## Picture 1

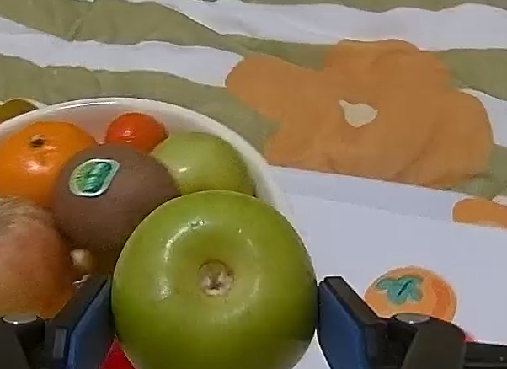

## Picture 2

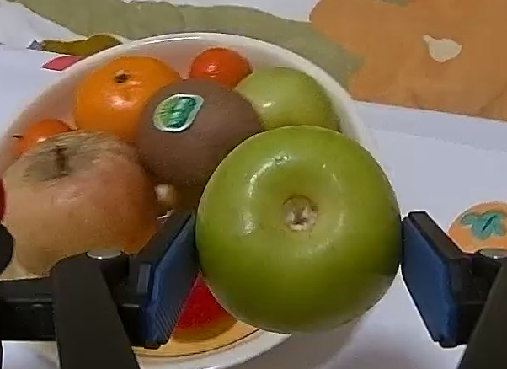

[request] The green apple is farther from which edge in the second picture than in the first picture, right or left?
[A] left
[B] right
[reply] [A]
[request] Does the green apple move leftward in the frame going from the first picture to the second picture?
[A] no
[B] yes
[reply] [A]
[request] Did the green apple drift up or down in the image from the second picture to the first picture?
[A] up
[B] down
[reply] [B]
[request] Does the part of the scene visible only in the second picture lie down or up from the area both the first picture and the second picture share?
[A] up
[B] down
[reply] [B]
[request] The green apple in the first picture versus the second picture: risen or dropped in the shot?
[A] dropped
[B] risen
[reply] [A]
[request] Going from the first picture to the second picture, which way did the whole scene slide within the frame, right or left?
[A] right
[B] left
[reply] [A]
